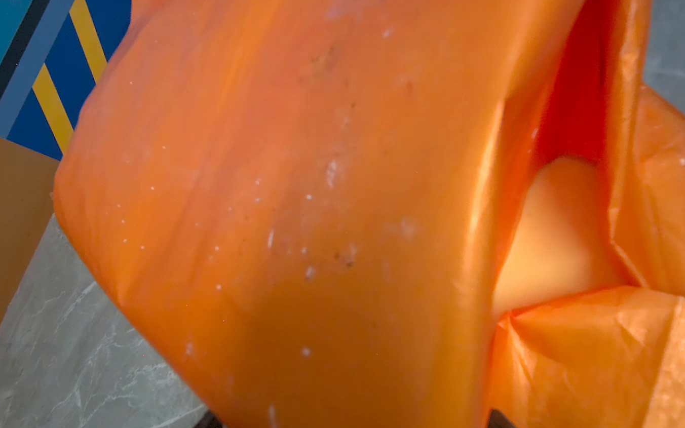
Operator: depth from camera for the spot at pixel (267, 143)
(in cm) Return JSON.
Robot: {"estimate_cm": 9.2}
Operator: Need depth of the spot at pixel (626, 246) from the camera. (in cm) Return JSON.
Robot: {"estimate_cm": 9.9}
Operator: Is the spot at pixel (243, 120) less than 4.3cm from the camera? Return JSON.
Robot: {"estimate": false}
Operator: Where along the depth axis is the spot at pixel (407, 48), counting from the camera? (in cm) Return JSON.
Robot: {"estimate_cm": 7.2}
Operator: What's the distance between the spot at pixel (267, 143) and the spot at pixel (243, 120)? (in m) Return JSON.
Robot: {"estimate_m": 0.015}
